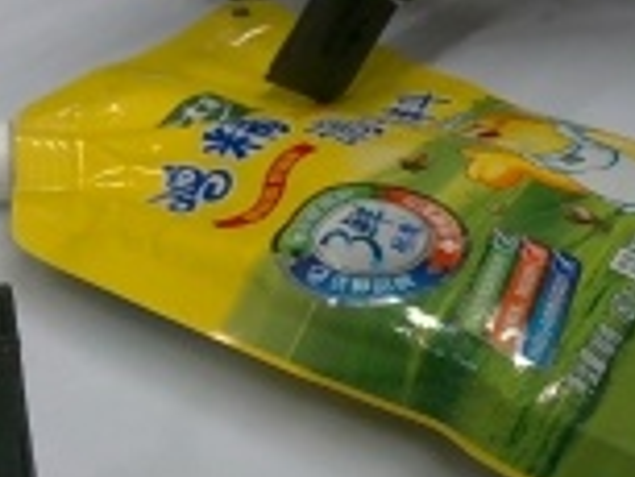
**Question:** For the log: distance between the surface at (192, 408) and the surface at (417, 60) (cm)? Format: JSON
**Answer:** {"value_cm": 16.4}

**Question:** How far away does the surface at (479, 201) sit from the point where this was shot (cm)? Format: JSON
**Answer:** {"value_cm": 20.8}

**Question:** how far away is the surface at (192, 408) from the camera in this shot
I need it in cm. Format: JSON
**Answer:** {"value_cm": 19.5}

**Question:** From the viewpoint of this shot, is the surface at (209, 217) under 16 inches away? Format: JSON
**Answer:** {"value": true}

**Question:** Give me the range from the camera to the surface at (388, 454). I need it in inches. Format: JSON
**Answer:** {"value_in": 7.3}

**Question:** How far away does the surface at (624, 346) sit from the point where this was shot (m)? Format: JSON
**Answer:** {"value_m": 0.177}

